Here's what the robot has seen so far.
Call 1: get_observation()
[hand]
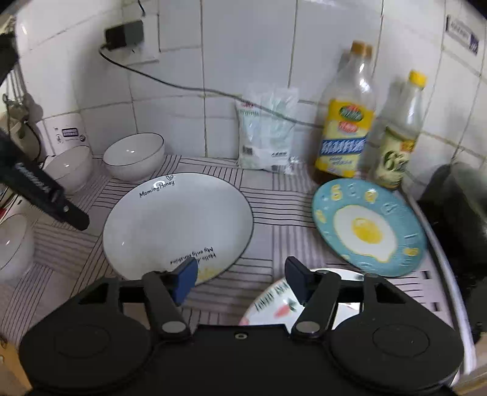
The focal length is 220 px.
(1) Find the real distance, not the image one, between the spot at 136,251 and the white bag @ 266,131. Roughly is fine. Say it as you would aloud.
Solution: eleven inches
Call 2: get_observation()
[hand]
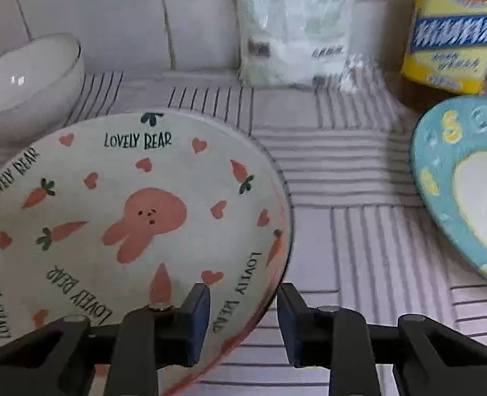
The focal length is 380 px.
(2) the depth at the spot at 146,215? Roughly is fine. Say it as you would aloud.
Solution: nine inches
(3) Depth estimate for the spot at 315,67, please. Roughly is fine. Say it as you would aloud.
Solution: twelve inches
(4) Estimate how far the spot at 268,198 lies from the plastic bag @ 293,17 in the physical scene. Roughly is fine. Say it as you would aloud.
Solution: six inches
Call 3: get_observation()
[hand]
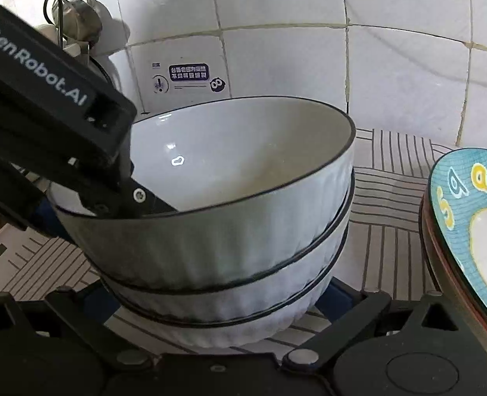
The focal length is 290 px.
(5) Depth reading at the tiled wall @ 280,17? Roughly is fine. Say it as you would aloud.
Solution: eleven inches
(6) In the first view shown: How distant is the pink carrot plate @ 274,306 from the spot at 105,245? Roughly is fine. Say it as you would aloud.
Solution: eight inches
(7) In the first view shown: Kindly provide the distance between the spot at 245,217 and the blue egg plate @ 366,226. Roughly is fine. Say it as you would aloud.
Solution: eight inches
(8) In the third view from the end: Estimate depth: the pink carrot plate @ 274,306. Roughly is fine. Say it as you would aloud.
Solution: nine inches
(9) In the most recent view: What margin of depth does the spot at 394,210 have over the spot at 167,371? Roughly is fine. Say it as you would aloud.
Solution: six inches
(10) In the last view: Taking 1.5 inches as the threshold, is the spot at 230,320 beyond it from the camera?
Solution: yep
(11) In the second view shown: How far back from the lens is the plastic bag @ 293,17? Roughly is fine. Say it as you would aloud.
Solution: eleven inches
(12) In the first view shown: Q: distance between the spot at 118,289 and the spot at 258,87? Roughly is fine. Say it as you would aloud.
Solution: fifteen inches
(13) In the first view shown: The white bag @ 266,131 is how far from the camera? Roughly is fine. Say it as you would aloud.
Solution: fourteen inches
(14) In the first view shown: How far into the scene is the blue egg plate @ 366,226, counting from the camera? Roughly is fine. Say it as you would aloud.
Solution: twelve inches
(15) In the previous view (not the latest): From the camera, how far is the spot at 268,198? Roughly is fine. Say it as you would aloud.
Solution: eight inches
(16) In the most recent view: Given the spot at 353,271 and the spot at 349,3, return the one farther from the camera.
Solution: the spot at 349,3
